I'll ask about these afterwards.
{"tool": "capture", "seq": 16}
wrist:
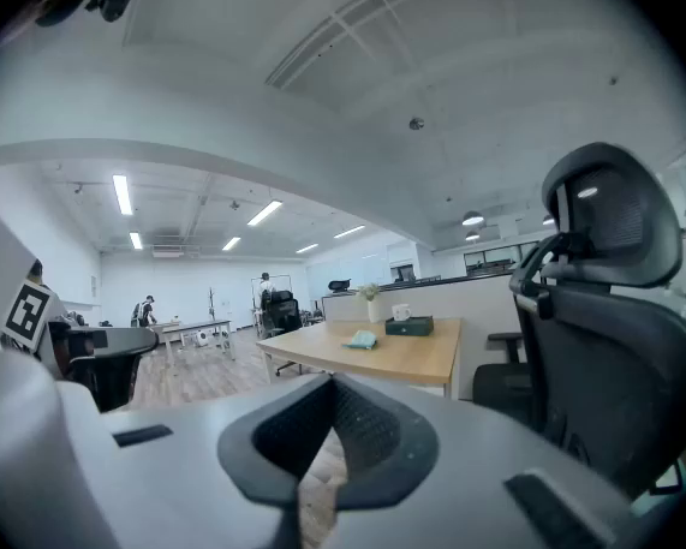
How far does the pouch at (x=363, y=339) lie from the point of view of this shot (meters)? 0.86
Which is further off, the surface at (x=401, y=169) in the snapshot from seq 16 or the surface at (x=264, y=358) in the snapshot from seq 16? surface at (x=401, y=169) in the snapshot from seq 16
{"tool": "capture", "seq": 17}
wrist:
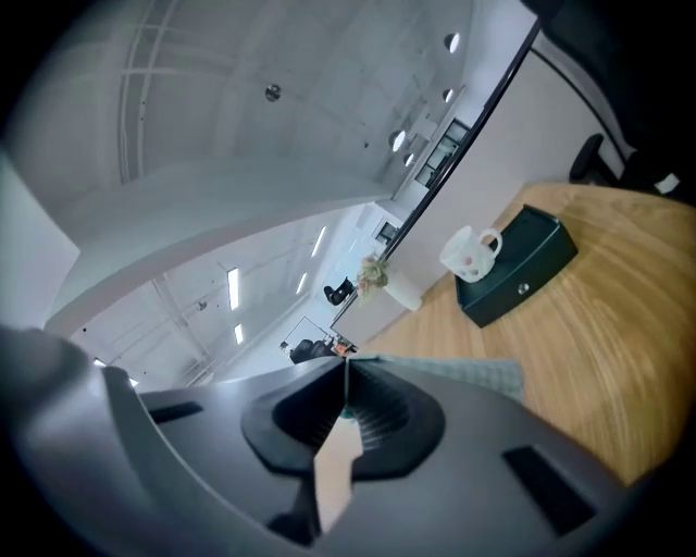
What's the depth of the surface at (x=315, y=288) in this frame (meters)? 5.81
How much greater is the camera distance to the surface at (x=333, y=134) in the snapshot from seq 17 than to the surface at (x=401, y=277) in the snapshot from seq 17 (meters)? 2.15
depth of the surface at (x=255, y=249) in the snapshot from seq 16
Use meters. 5.65
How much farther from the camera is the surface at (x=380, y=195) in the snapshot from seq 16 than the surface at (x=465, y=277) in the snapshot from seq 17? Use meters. 2.71
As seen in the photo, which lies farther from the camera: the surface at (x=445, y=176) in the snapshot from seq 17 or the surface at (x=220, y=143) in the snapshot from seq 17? surface at (x=220, y=143) in the snapshot from seq 17
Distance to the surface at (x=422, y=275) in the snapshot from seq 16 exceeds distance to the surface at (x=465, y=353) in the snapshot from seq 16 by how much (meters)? 4.23
